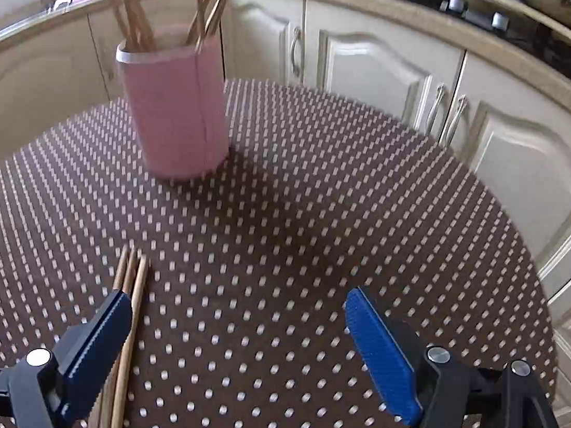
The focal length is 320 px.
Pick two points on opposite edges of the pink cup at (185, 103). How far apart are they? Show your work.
Real size ~ 7.6 cm
Opposite edges: (130, 112), (224, 97)
Size in the image = sqrt((224 - 130)**2 + (112 - 97)**2) = 95 px
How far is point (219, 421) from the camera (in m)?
0.141
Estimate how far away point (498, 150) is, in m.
0.435
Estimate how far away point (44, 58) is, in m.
0.727
